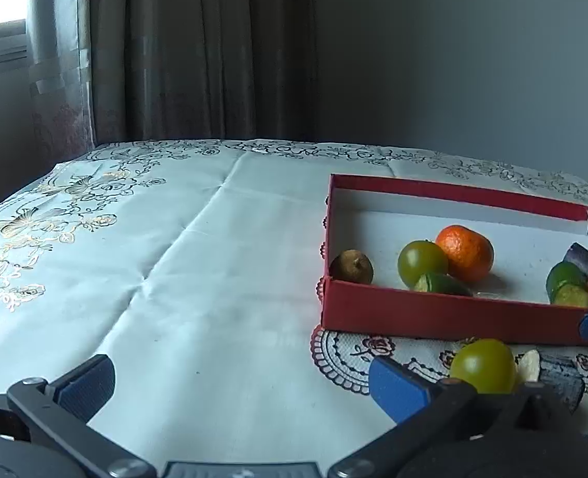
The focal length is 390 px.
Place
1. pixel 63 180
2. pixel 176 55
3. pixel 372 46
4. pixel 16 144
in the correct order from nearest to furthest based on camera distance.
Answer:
pixel 63 180
pixel 16 144
pixel 176 55
pixel 372 46

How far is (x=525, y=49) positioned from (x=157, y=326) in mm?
1226

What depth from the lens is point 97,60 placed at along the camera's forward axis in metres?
0.590

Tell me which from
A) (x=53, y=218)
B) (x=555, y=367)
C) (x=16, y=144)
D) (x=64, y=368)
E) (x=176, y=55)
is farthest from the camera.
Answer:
(x=176, y=55)

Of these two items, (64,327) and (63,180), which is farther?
(63,180)

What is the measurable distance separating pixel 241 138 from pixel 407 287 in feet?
2.682

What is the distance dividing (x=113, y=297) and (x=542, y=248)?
37.5 centimetres

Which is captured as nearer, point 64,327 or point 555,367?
point 555,367

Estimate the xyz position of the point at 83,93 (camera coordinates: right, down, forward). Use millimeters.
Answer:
(-378, -277, 602)

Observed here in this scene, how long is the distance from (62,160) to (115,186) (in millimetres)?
346

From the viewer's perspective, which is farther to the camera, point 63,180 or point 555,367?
point 63,180

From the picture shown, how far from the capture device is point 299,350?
203 millimetres

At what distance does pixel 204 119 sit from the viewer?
86.6 centimetres

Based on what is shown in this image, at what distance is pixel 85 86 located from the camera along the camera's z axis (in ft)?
1.955

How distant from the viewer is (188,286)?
25.1cm

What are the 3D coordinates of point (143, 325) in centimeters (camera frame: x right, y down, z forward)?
(-8.9, 5.1, 21.3)

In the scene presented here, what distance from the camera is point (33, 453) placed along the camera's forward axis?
53 millimetres

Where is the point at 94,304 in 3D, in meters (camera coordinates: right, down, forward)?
(-0.130, 0.042, 0.226)

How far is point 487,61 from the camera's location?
988mm

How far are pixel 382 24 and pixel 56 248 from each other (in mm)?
1184

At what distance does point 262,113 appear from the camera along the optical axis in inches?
46.49

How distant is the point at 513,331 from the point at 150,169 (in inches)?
17.51

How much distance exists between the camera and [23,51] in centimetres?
58.7
